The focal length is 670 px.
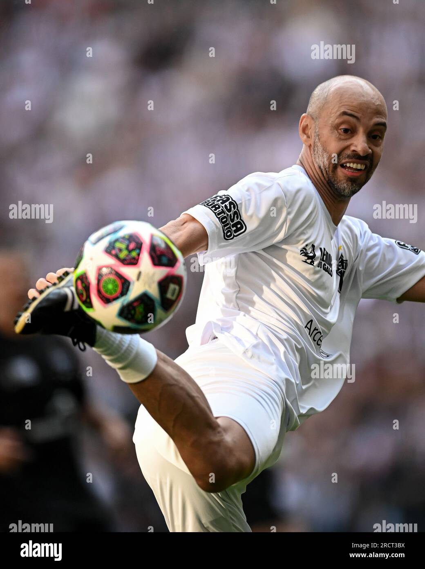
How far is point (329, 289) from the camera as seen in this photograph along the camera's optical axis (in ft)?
7.78

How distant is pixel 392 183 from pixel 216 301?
2.35 metres

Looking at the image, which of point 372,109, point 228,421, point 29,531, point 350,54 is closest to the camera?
point 228,421

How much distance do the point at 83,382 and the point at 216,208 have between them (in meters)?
2.14

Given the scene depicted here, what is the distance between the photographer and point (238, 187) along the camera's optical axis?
2174mm

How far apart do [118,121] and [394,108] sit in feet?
5.64

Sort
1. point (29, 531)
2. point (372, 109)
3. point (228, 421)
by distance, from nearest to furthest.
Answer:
point (228, 421) → point (372, 109) → point (29, 531)

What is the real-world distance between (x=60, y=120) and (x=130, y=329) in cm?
281

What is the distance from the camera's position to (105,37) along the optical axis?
13.5 ft

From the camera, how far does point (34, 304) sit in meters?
1.60

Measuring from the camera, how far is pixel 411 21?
13.8 feet

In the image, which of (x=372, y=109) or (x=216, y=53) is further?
(x=216, y=53)

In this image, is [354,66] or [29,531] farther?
[354,66]

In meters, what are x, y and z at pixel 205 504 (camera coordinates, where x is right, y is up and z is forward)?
(-0.02, -0.66, 2.02)

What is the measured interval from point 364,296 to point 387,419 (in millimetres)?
1579

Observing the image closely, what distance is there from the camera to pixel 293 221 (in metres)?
2.22

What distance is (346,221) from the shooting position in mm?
2699

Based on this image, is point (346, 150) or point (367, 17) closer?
point (346, 150)

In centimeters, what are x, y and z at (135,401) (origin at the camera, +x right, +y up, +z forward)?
(-46, -70, 398)

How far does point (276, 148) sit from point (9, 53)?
5.71 feet

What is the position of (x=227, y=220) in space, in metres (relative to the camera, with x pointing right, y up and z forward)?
(0.04, 0.20, 2.08)

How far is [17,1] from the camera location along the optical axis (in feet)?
13.5

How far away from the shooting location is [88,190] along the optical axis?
4055 mm
